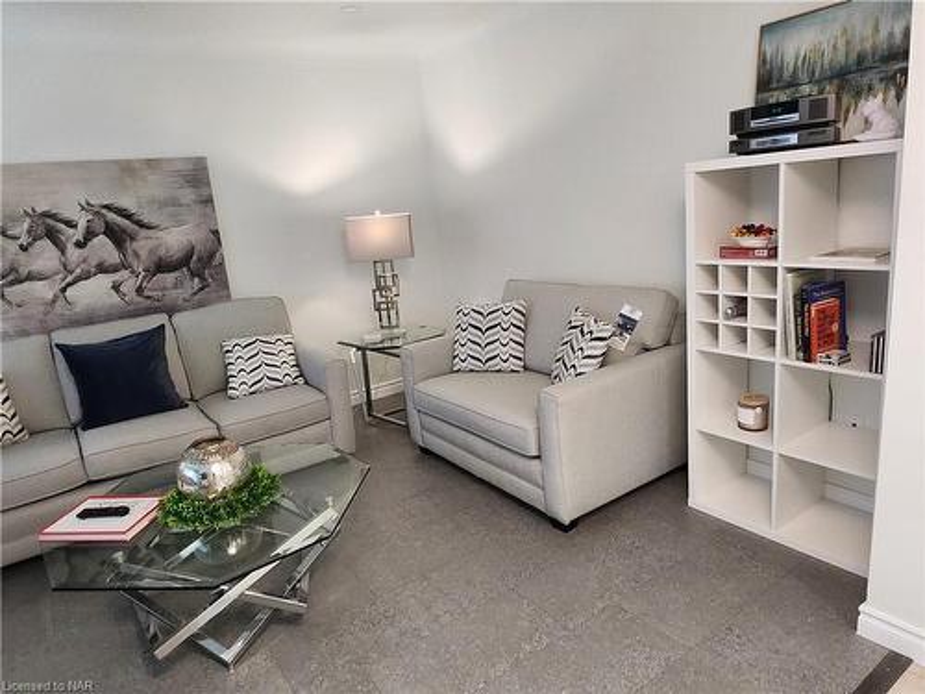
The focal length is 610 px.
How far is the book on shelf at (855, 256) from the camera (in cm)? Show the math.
Edge pixels: (812, 256), (889, 258)
True size ~ 25.2 cm
Size in pixels = sqrt((889 - 812)**2 + (258 - 256)**2) = 77 px
Depth = focal length * true size / size in pixels = 610 * 25.2 / 77 = 199.6 cm
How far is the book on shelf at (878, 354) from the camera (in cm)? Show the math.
Edge pixels: (878, 330), (876, 374)
True size ~ 13.8 cm
Size in pixels = sqrt((878 - 876)**2 + (374 - 330)**2) = 44 px
Depth = focal length * true size / size in pixels = 610 * 13.8 / 44 = 191.3 cm
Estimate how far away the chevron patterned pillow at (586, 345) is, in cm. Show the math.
Edge pixels: (583, 308), (554, 384)
True size ~ 36.3 cm
Size in pixels = sqrt((583 - 554)**2 + (384 - 308)**2) = 81 px
Depth = focal length * true size / size in pixels = 610 * 36.3 / 81 = 273.4 cm
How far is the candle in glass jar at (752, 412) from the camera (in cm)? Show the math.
Edge pixels: (752, 392), (752, 431)
True size ~ 15.3 cm
Size in pixels = 431 - 392 = 39 px
Depth = focal length * true size / size in pixels = 610 * 15.3 / 39 = 239.3 cm
